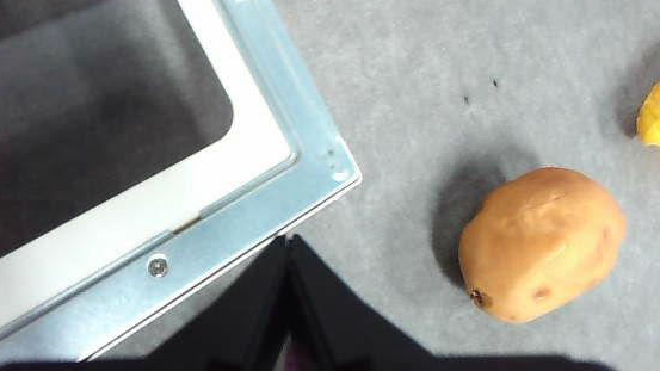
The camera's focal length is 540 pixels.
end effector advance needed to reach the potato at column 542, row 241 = 11.5 centimeters
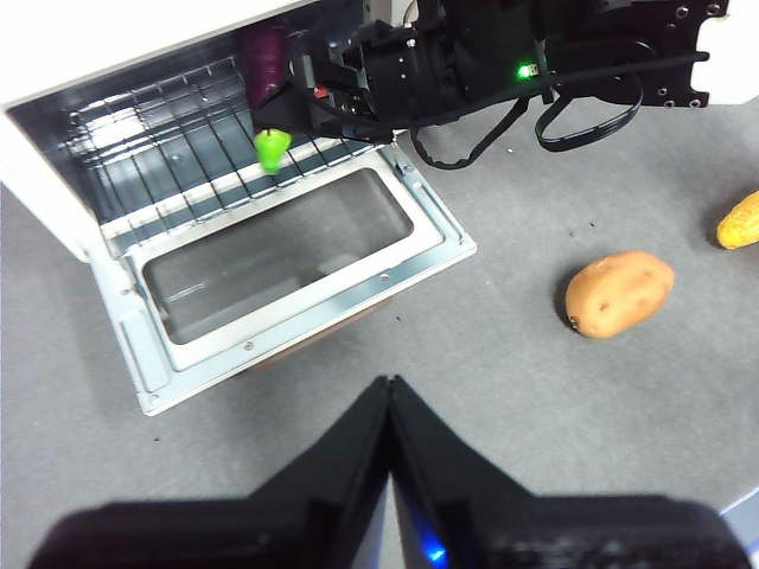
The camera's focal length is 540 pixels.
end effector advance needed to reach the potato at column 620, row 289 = 30.0 centimeters
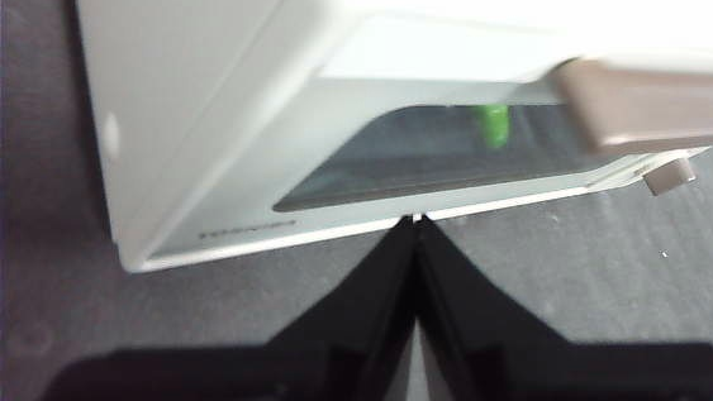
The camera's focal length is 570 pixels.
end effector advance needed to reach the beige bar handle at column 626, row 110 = 4.6 centimeters
